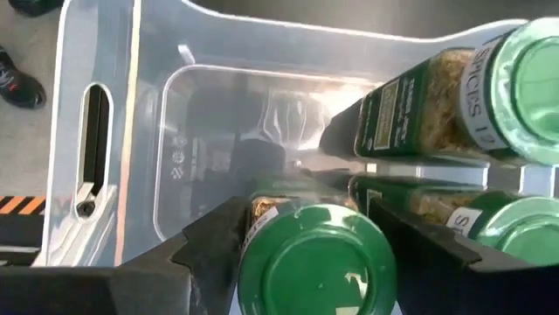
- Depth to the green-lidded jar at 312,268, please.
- 7.4cm
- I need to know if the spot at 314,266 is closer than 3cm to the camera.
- no
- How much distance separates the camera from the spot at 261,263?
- 7.4cm
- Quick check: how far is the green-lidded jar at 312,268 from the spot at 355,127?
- 13.8cm
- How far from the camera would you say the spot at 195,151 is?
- 18.5cm
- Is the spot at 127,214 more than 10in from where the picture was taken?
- no
